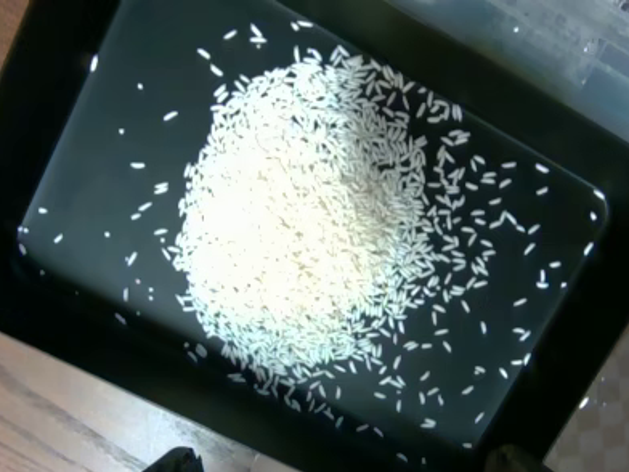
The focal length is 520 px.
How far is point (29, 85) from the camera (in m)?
0.209
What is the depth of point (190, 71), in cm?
23.6
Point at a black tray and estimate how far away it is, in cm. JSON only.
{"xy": [42, 296], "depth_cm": 24.7}
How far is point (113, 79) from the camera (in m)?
0.236
